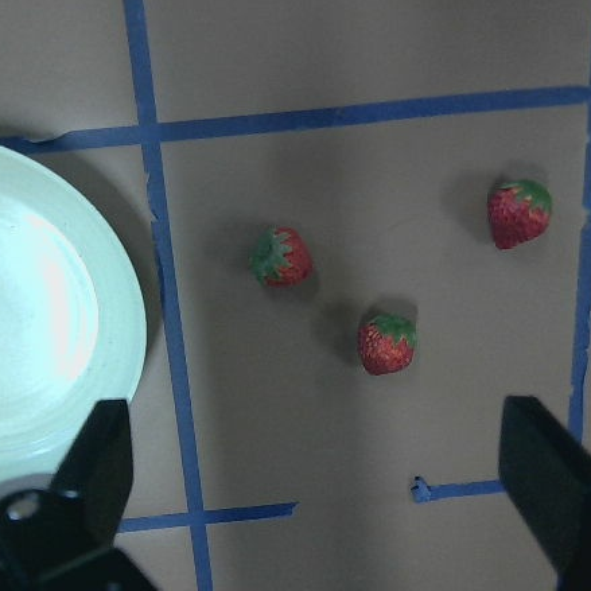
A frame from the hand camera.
1. How wide is the small red strawberry located at (520, 206), so I know how far to open the claw?
3.1cm
